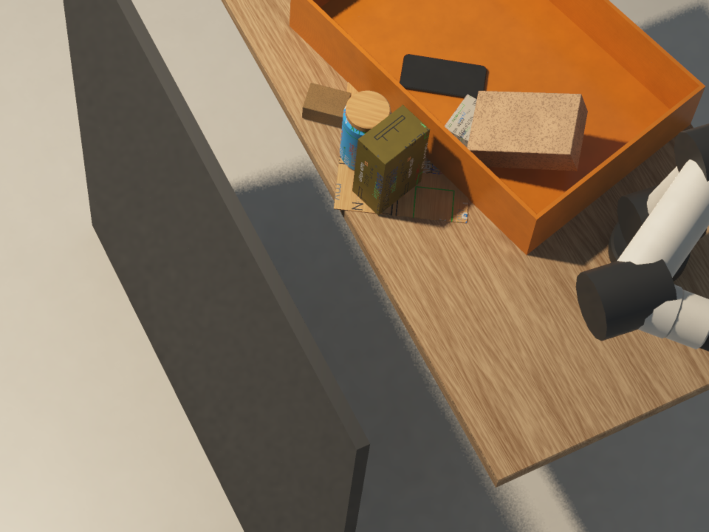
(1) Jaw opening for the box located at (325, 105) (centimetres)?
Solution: It's about 7cm across.
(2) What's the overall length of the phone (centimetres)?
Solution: My estimate is 14cm.
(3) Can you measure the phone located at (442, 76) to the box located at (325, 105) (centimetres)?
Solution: Roughly 22cm in a straight line.
